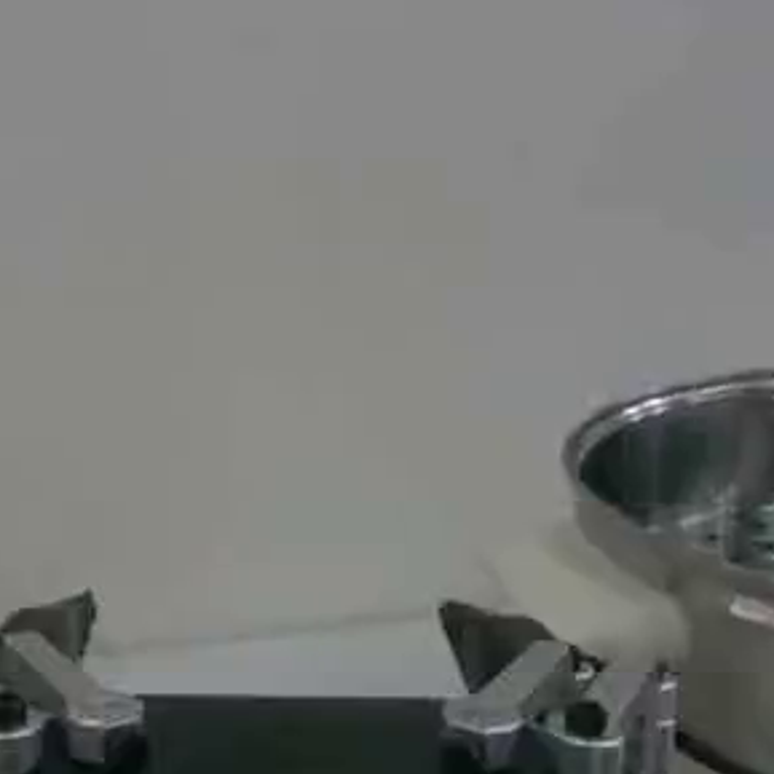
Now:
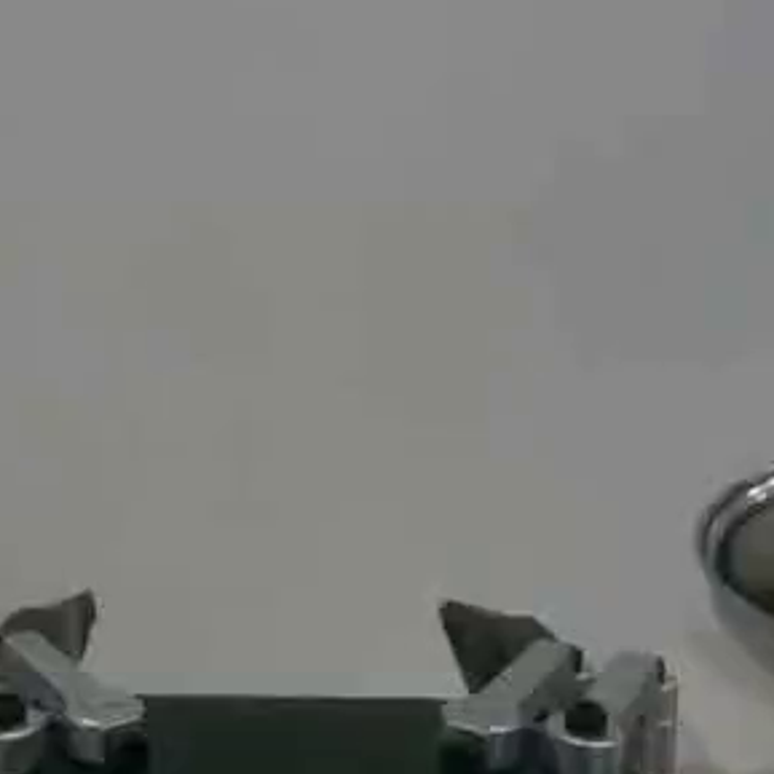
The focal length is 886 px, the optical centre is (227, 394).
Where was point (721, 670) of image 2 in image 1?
[570, 558]
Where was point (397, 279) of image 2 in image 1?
[325, 199]
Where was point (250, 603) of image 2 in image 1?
[161, 509]
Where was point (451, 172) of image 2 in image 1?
[385, 96]
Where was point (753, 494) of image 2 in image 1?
[629, 414]
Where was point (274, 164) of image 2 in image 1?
[212, 73]
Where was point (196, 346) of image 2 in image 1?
[123, 251]
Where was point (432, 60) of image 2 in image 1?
out of view
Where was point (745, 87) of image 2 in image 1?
[675, 35]
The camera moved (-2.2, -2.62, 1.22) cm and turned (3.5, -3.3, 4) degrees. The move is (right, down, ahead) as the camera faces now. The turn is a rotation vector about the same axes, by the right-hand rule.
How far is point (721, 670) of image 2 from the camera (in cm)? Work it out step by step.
In image 1: (570, 558)
Lens distortion: small
With the camera's turn undone = (570, 558) rotated by (-3.5, 3.3, -4) degrees = (648, 592)
Parallax in y = 592 - 670 = -78 px
Pixels from centre = 592 - 394 = 198 px
Depth = (focal length * move down - pixels from centre * move ahead) / parallax = (886 * (-2.62) - 198 * 1.22) / (-78) = (-2321.32 - 241.56) / (-78) = -2562.88 / (-78) = 32.9 cm
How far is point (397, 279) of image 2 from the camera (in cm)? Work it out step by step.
In image 1: (325, 199)
Lens distortion: small
With the camera's turn undone = (325, 199) rotated by (-3.5, 3.3, -4) degrees = (364, 246)
Parallax in x = 364 - 397 = -33 px
Pixels from centre = 364 - 227 = 137 px
Depth = (focal length * move right - pixels from centre * move ahead) / parallax = (886 * (-2.2) - 137 * 1.22) / (-33) = (-1949.2 - 167.14) / (-33) = -2116.34 / (-33) = 64.1 cm
